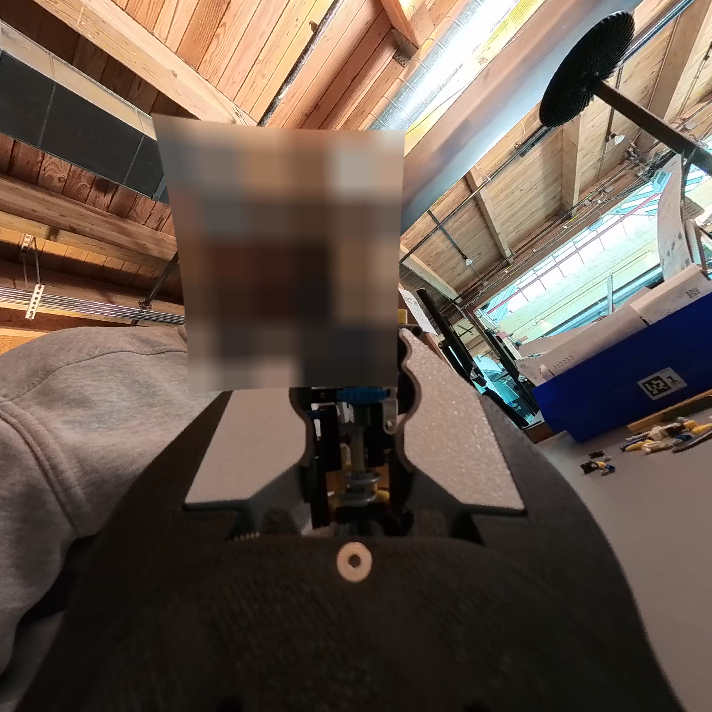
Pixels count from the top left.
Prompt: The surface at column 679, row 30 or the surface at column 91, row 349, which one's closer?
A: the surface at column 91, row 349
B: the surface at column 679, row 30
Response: A

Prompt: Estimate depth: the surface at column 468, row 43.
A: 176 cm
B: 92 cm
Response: A

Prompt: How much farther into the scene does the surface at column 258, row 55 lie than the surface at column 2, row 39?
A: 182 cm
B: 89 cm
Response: B

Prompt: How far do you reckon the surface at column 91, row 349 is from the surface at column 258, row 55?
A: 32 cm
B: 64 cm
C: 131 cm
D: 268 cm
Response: D

